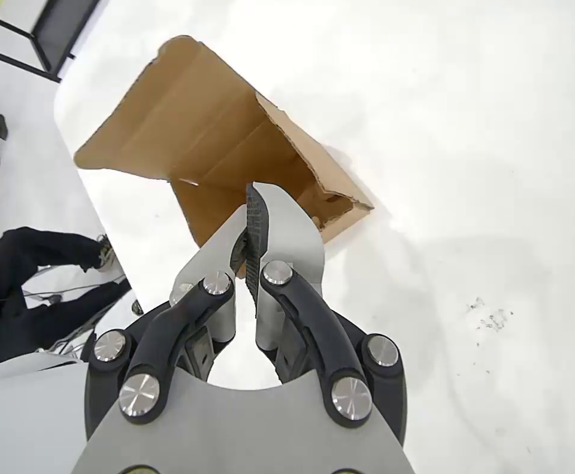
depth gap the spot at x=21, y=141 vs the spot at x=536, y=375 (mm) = 1300
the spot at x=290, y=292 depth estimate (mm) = 84
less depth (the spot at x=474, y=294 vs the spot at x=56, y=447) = spot at x=474, y=294
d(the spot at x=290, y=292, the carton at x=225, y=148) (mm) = 128
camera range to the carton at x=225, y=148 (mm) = 181
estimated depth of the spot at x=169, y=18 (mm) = 326
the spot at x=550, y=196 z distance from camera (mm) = 197
